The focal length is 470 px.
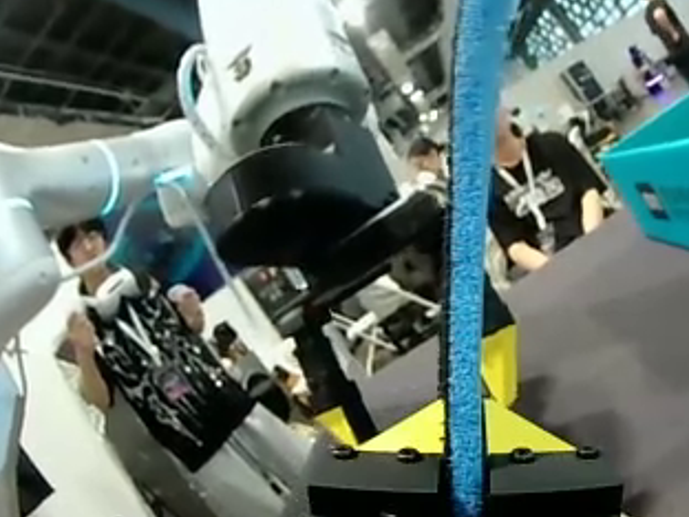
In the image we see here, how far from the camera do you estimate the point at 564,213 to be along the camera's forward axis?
4.911 ft

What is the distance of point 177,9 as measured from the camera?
17.263 ft

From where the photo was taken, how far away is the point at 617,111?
5.715 meters

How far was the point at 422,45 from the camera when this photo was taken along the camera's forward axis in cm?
719.8

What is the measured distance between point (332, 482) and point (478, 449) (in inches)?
1.10

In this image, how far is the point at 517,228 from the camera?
1.640 m

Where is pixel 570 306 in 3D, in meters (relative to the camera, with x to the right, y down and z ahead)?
(0.298, 0.067, 0.566)

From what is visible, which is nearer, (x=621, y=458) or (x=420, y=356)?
(x=621, y=458)

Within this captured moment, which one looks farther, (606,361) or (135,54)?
(135,54)

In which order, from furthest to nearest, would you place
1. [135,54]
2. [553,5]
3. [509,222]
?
[553,5] > [135,54] > [509,222]

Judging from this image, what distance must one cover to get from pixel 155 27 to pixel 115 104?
1.488m

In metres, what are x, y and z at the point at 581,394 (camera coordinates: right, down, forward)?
(0.212, 0.130, 0.376)

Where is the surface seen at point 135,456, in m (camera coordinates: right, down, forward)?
(-1.384, 1.214, 2.545)

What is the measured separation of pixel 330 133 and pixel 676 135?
22.89 inches

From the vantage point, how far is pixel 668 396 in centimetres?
28.0

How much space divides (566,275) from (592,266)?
0.054 m

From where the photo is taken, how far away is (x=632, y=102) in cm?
559.2

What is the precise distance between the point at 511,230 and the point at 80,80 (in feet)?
21.392

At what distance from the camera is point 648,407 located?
29.0 centimetres

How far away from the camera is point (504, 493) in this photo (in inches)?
2.73

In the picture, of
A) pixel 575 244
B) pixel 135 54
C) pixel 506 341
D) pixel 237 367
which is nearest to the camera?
pixel 506 341

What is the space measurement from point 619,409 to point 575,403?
5.9cm

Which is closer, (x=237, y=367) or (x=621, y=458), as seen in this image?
(x=621, y=458)
